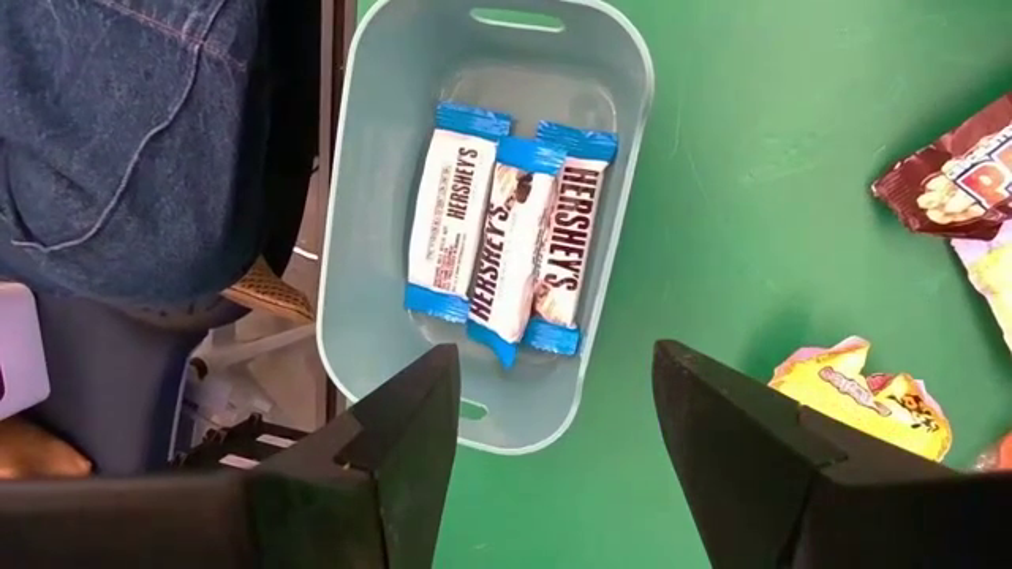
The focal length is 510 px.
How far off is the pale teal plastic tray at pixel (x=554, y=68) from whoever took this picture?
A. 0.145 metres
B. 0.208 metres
B
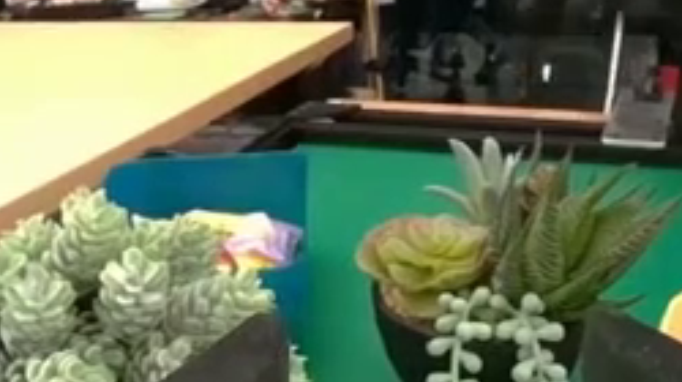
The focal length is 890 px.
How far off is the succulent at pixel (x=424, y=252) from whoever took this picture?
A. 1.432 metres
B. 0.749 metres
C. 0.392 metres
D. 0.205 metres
C
